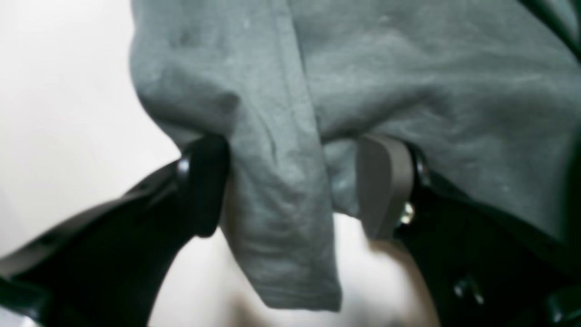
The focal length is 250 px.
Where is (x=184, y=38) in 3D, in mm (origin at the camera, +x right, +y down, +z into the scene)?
(-47, -54, 105)

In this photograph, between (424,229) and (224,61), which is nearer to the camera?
(424,229)

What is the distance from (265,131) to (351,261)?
2.80 inches

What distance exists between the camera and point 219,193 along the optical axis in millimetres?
95

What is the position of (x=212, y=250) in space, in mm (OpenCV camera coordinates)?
(-46, 46, 136)

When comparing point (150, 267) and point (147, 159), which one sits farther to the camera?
point (147, 159)

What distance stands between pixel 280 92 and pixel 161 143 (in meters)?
0.07

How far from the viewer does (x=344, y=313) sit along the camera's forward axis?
12.1 centimetres

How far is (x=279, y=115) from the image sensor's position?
0.10 m

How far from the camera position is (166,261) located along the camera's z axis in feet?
0.25

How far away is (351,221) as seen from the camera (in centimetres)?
10.8

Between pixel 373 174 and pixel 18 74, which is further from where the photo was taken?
pixel 18 74

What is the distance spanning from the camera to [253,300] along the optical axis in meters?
0.14

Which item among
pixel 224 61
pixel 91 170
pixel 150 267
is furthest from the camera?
pixel 91 170

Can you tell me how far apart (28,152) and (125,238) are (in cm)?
16.6

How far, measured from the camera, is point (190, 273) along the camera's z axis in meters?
0.14

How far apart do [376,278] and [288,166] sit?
0.07 m

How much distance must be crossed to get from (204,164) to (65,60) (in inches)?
4.98

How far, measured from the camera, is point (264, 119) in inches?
3.94

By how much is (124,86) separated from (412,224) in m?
0.15

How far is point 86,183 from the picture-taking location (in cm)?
14.8

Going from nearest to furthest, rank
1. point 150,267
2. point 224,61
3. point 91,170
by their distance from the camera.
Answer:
1. point 150,267
2. point 224,61
3. point 91,170

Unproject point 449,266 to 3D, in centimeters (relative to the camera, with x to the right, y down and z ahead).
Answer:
(4.3, 2.8, 6.8)
